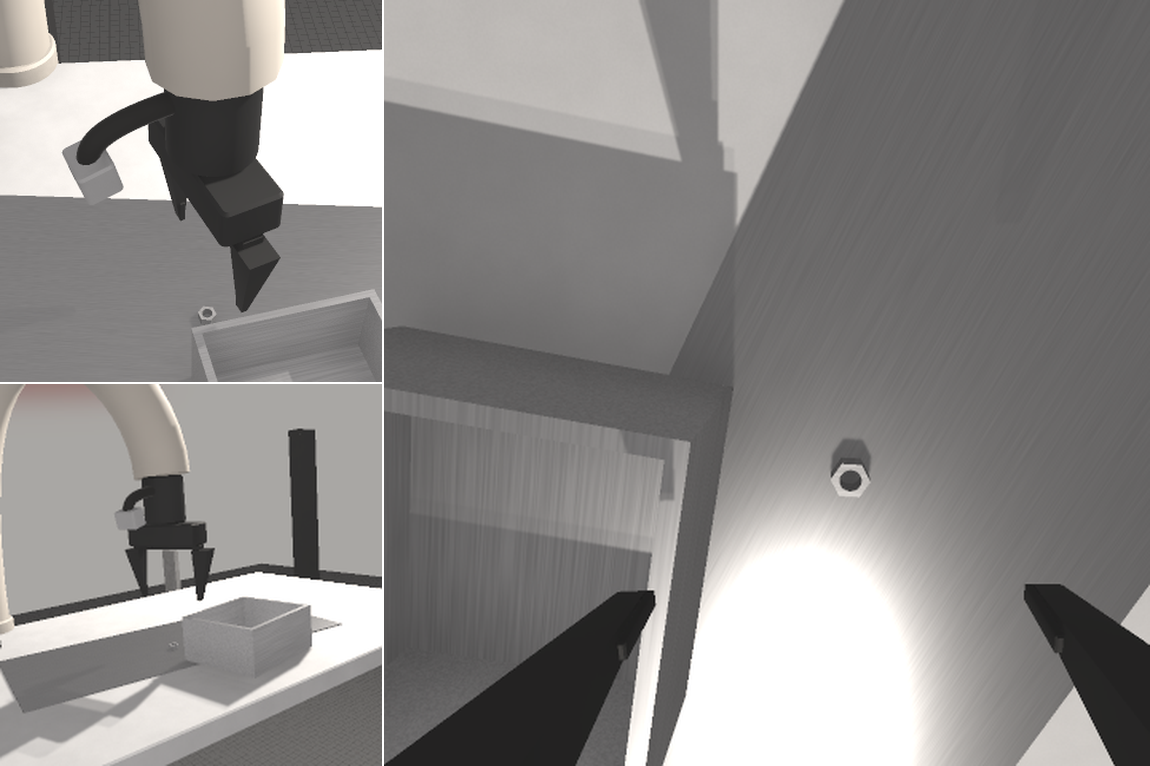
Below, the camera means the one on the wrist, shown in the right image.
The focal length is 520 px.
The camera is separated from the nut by 19.7cm.
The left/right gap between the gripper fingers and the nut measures 0.5cm to the right.
